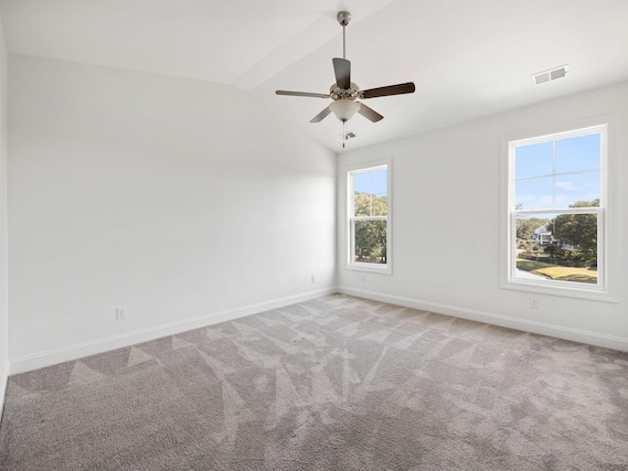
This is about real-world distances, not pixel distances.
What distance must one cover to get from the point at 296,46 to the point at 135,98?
5.82 feet

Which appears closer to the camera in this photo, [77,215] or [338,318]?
[77,215]

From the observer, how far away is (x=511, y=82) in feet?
10.2

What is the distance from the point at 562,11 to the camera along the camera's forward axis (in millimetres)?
2286

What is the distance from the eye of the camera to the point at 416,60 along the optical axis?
3086mm

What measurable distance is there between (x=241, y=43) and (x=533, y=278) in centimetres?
404

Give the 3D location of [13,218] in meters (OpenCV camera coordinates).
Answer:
(-2.51, -0.14, 2.74)

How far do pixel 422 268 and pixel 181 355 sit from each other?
127 inches

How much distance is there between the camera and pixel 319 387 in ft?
7.90

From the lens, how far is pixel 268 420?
6.60 feet

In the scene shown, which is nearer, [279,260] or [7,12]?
[7,12]

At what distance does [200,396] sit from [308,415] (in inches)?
33.2

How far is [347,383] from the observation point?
2.46 m

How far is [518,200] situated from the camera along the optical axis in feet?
11.9

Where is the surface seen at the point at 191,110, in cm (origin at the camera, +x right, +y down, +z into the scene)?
(-145, -148, 379)

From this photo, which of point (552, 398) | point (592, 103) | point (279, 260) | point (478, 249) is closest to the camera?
point (552, 398)

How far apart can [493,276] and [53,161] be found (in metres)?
4.75

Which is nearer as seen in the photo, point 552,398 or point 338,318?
point 552,398

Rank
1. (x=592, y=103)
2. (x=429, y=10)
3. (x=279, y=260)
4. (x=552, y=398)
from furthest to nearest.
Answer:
(x=279, y=260)
(x=592, y=103)
(x=429, y=10)
(x=552, y=398)

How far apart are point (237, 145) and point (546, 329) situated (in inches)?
169

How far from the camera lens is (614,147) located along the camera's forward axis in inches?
113

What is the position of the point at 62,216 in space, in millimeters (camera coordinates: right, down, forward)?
(-2297, -171, 2971)

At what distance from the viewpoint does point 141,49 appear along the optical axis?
9.85ft
